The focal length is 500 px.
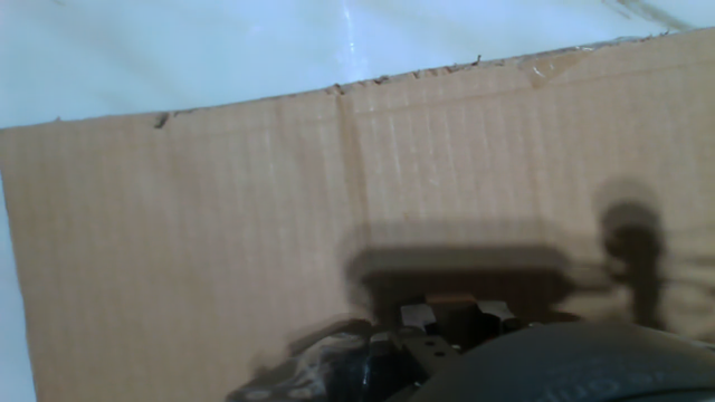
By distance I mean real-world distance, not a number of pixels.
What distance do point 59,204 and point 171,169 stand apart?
5.1 cm

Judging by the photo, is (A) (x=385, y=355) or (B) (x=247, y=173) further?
(B) (x=247, y=173)

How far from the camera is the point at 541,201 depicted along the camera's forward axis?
0.728 ft

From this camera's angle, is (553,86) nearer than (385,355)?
No

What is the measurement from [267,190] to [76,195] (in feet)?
0.273

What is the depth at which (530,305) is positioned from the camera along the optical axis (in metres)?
0.222

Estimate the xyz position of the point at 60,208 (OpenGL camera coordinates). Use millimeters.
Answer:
(-133, -2, -223)

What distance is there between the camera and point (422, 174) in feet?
0.732

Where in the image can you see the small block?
[453, 298]

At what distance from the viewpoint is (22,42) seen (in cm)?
23.0

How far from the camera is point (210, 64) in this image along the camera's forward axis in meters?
0.228

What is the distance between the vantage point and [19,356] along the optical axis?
0.230 metres

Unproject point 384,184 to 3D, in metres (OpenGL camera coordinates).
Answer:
(0.009, 0.009, -0.223)

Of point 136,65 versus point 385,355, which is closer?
point 385,355

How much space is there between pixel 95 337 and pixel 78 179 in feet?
0.230

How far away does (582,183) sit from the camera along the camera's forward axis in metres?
0.221

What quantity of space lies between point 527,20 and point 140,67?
6.84 inches

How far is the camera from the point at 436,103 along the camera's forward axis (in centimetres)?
22.3
